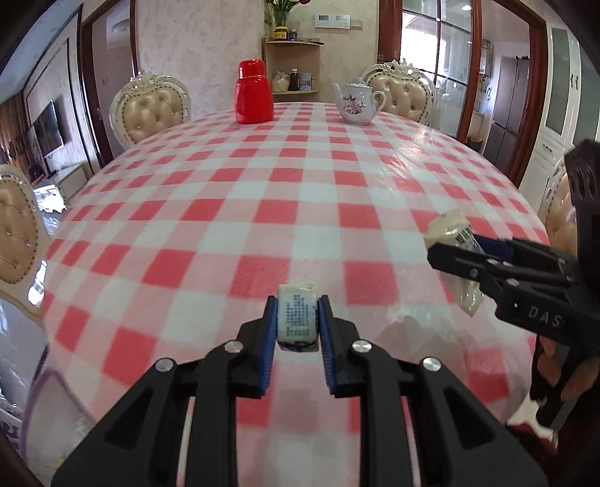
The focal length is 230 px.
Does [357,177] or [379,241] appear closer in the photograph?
[379,241]

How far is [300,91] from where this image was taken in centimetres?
128.0

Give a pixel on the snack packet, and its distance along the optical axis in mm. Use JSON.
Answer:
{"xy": [453, 236], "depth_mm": 133}

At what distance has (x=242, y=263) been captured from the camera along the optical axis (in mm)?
243

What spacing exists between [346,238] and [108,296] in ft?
0.979

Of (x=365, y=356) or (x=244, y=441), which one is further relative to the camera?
(x=244, y=441)

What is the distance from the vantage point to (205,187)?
372mm

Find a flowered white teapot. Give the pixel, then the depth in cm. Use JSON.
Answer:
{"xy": [356, 103], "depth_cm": 63.9}

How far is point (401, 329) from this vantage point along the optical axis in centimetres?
18.5

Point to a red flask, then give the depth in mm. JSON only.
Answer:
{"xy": [254, 94], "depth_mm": 628}

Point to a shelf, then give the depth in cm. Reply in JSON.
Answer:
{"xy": [292, 67], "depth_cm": 122.6}

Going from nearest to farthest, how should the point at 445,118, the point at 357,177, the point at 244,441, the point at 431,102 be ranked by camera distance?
1. the point at 244,441
2. the point at 357,177
3. the point at 431,102
4. the point at 445,118

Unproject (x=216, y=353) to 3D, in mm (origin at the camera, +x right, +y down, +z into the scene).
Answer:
(-30, 39, 74)

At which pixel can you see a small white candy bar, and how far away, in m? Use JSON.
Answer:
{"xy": [298, 318], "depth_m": 0.113}

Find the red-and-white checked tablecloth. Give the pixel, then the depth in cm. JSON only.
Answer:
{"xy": [285, 195], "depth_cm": 34.5}

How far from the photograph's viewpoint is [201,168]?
43.5 cm

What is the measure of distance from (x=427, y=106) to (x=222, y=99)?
1341 mm

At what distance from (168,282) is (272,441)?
187 millimetres

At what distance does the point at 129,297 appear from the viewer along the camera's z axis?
0.663 ft

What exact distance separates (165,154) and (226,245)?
46.2cm

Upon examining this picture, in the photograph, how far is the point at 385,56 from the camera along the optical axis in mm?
1116

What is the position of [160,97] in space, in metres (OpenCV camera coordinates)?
(-0.824, -0.887, 0.978)

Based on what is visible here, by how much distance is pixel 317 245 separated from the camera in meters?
0.265
